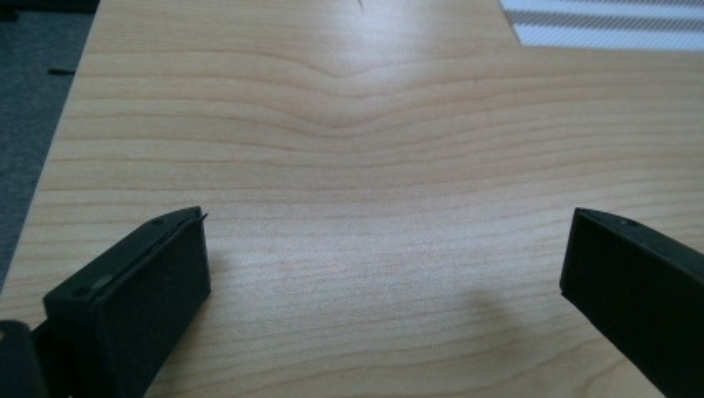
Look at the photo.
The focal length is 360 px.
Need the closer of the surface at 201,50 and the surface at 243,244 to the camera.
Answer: The surface at 243,244.
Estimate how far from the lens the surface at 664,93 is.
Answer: Roughly 16.3 cm.
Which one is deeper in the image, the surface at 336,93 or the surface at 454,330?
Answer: The surface at 336,93.
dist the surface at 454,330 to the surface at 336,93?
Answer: Roughly 9.2 cm.
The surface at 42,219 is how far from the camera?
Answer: Roughly 10.1 cm.
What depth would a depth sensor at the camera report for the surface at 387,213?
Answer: Roughly 11.6 cm.
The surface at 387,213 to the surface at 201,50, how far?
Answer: Roughly 9.6 cm.
